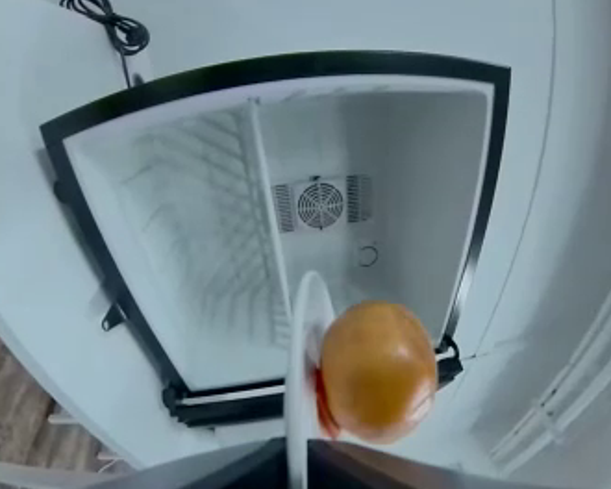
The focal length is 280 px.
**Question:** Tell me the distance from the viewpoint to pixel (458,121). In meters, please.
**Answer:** approx. 0.305 meters

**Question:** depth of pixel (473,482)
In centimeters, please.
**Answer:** approx. 5.2 centimeters

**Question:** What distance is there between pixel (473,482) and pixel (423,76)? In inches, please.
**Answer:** approx. 11.8 inches

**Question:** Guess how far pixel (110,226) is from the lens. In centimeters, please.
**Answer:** approx. 26.5 centimeters

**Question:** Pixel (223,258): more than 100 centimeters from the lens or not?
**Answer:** no

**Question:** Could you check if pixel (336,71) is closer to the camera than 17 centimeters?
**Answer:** no

